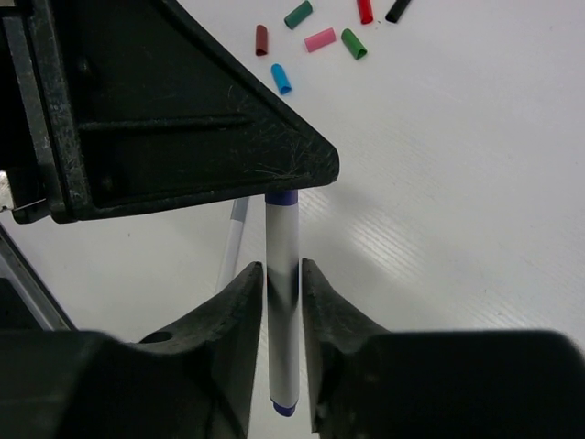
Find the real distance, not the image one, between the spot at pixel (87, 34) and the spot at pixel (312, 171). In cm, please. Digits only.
7.4
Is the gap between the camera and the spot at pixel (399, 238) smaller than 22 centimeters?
no
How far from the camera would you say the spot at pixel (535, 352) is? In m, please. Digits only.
0.033
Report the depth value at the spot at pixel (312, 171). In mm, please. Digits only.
125
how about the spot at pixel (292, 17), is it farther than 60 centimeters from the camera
no
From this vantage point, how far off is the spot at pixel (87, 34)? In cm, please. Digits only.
9.1
